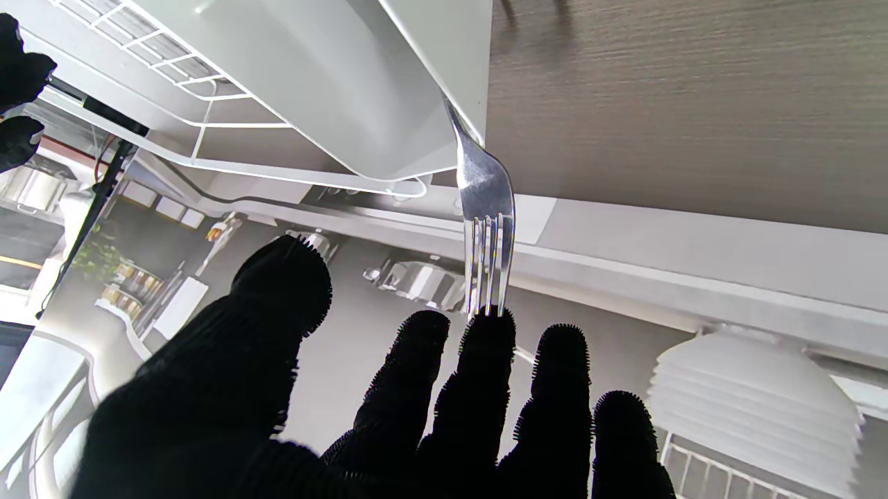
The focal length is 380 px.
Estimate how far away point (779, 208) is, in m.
0.26
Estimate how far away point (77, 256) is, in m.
0.81
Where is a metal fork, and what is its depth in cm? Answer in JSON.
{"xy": [482, 177], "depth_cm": 11.7}
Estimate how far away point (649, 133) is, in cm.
24.2
